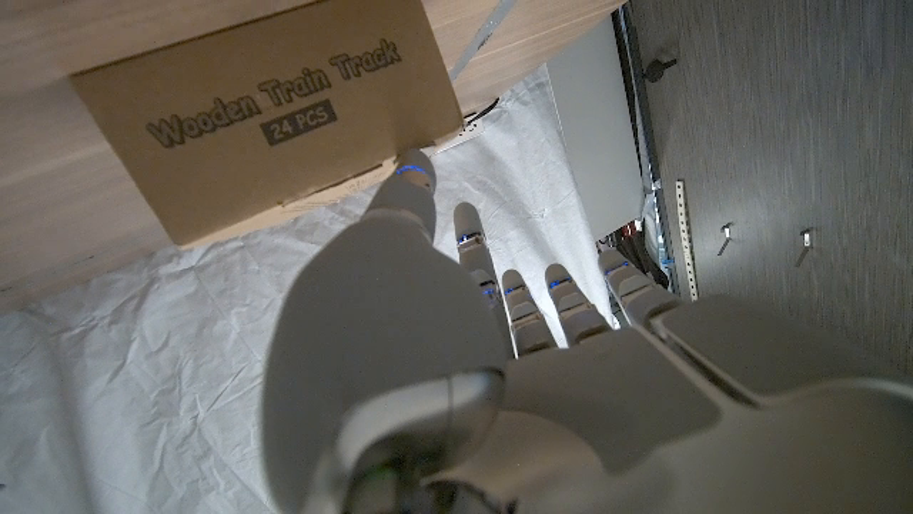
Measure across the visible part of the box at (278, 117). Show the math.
Physical span ≈ 14.1 cm
Edge pixels: (124, 164), (443, 67)
Span in the image = √((443 - 124)² + (164 - 67)²) = 333 px
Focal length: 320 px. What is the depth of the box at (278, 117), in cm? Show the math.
Distance = focal length × physical span / span in the image = 320 × 14.1 / 333 = 13.5 cm
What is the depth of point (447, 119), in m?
0.161
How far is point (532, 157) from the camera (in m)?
0.865
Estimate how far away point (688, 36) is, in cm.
130.6
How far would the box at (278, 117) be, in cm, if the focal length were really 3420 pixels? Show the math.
Distance = focal length × physical span / span in the image = 3420 × 14.1 / 333 = 144.8 cm
